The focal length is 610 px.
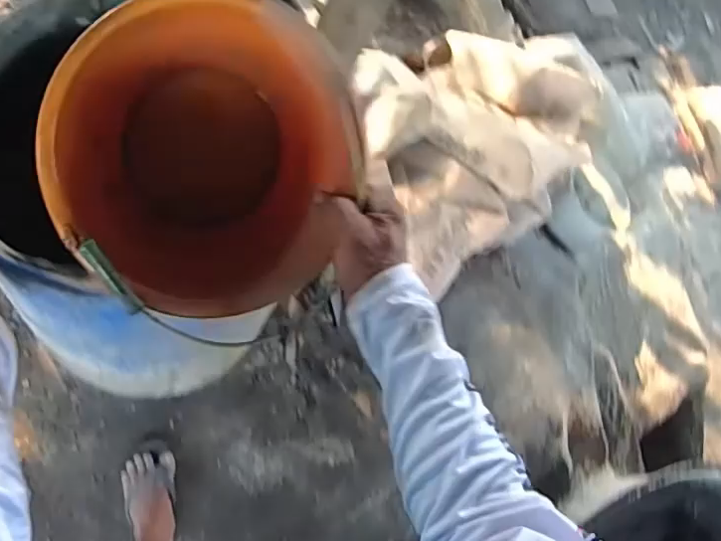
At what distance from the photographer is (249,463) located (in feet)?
4.510

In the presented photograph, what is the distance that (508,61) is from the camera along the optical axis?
1.915 meters

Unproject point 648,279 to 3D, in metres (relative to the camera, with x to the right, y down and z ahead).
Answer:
(1.370, 0.099, 2.676)

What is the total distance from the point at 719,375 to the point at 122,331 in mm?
2944

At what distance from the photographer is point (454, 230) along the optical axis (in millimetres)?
1700

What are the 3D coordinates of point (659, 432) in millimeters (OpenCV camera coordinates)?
(1403, 788, 2530)

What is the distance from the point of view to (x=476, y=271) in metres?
1.987

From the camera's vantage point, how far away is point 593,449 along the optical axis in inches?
74.40

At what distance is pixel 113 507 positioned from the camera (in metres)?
1.206

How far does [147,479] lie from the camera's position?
122.0 centimetres

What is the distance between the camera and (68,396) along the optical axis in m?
1.251

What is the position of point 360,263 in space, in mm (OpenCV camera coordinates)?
(0, -6, 509)

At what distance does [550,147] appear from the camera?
167.8cm
